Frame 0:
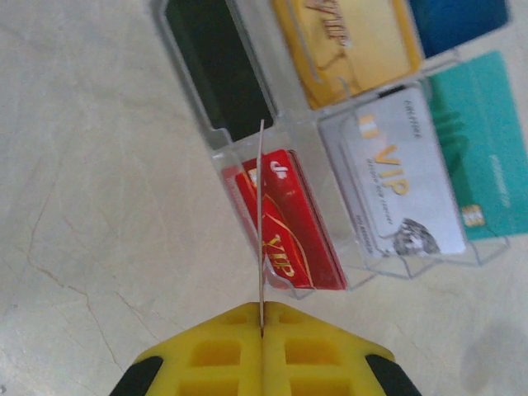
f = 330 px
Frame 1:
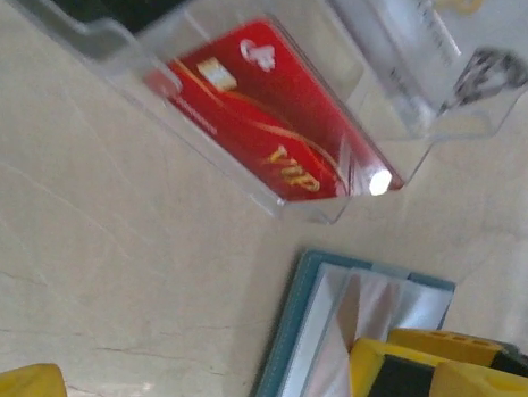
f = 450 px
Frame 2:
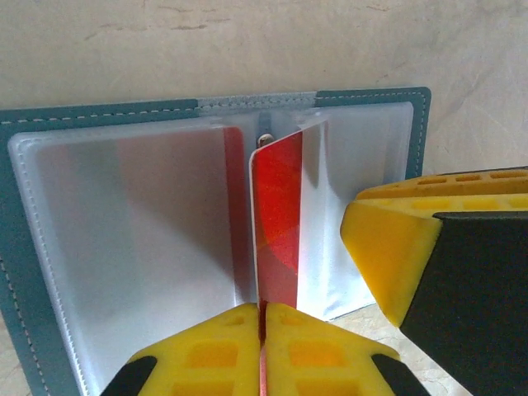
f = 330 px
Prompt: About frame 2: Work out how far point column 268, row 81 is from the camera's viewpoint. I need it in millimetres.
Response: 107 mm

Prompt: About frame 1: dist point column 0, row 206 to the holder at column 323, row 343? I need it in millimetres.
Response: 166 mm

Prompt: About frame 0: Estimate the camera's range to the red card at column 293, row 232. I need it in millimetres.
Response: 187 mm

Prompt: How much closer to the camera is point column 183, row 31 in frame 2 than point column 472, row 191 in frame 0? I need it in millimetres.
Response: 66 mm

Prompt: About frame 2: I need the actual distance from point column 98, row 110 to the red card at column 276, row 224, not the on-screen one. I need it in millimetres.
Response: 62 mm

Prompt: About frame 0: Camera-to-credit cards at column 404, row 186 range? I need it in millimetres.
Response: 160 mm

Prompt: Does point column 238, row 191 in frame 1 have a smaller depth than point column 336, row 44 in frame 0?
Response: no

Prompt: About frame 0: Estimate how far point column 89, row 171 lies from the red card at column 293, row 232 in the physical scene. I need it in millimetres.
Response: 121 mm

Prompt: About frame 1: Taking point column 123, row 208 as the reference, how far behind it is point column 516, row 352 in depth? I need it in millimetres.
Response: 88 mm

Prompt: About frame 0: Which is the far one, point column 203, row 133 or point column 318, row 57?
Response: point column 203, row 133

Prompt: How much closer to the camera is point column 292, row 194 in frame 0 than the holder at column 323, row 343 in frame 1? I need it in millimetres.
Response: 54 mm

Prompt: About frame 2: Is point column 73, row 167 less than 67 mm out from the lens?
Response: no

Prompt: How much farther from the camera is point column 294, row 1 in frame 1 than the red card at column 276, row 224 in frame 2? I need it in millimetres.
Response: 79 mm

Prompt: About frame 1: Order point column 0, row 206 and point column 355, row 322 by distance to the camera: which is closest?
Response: point column 0, row 206

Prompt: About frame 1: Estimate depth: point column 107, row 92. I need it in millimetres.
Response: 145 mm

